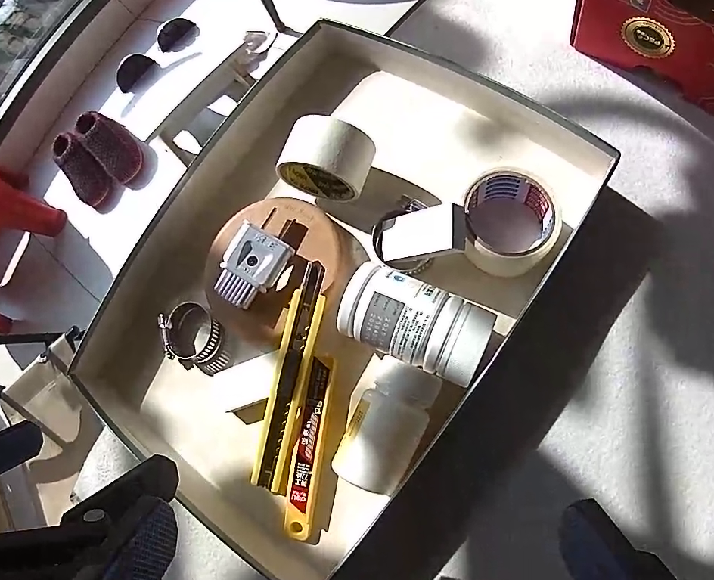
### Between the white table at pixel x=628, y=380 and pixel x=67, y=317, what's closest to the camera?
the white table at pixel x=628, y=380

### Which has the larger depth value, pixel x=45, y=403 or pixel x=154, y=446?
pixel x=45, y=403

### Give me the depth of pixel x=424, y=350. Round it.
0.21 m

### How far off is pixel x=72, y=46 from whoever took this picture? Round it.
1.11 m

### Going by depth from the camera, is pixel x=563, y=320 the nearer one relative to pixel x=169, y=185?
yep

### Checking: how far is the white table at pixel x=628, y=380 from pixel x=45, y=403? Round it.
0.82 m

